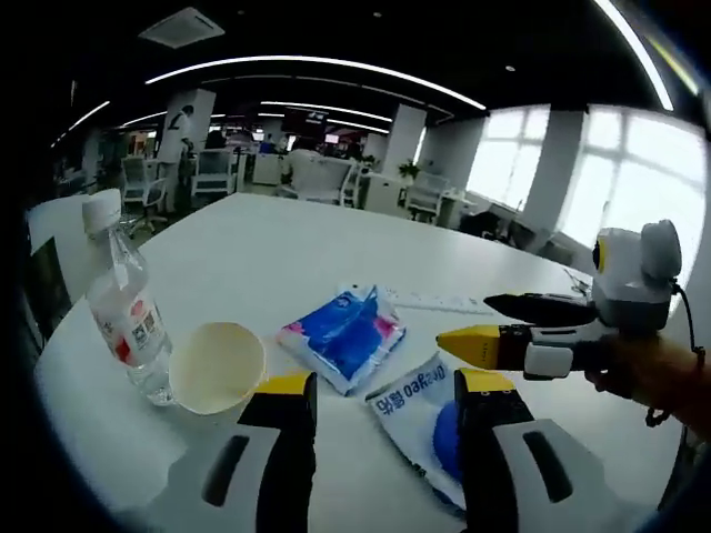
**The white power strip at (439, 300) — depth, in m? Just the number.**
0.41

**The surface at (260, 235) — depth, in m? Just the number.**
0.47

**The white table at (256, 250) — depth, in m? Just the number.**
0.41

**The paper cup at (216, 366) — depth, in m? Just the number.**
0.14

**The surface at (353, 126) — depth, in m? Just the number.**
5.10

